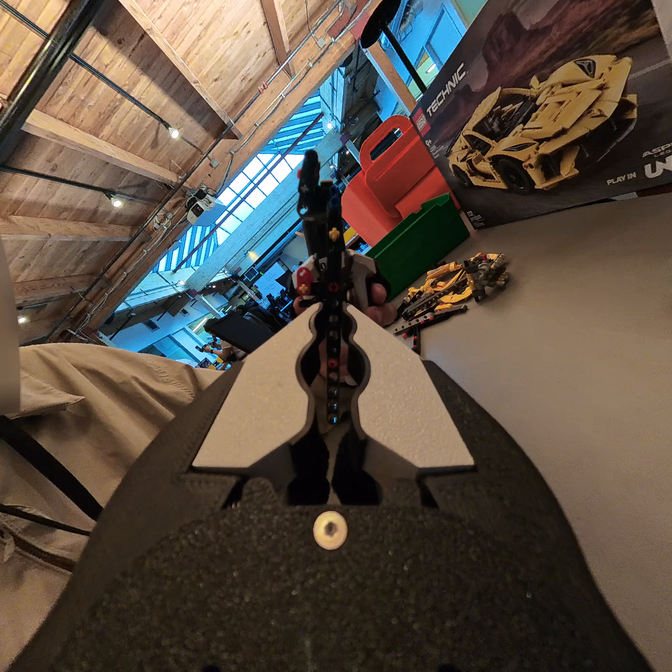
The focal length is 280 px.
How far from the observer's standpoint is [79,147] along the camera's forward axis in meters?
2.778

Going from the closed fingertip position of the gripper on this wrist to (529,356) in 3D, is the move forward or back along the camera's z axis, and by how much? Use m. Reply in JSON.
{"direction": "forward", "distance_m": 0.097}

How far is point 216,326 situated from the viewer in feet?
4.639

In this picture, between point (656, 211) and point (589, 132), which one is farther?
point (589, 132)

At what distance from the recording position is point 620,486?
0.144 meters

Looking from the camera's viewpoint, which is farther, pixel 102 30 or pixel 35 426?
pixel 102 30

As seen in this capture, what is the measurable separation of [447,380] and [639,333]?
0.209m

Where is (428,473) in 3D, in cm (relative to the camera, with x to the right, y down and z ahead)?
(2.1, 3.0, 6.3)

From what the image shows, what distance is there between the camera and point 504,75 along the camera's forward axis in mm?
344

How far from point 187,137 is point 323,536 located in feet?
17.946

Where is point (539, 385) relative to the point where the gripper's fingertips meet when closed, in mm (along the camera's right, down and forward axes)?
(161, 54, 69)

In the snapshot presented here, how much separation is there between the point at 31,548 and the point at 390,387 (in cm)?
39.3

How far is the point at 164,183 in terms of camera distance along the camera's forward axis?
417.4 cm

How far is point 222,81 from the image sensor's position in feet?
12.437

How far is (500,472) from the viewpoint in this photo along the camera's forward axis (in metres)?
0.062

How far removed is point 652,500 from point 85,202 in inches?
209.47

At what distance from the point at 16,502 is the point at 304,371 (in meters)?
0.383

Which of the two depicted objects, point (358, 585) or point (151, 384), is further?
point (151, 384)

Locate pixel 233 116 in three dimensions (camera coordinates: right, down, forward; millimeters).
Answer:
(-1605, -3438, 4406)

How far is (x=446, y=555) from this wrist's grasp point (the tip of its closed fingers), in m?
0.119

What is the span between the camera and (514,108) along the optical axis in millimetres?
361

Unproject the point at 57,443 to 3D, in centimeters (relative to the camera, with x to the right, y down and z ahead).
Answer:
(-32.2, 12.4, 32.6)

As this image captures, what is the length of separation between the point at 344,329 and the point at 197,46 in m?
4.663

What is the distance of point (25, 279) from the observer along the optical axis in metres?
3.876

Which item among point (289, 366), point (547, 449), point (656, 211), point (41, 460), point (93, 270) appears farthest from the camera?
point (93, 270)

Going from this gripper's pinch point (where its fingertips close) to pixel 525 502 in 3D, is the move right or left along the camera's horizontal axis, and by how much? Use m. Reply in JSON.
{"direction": "right", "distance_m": 0.039}

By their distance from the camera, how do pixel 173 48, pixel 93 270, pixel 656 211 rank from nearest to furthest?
pixel 656 211 < pixel 173 48 < pixel 93 270
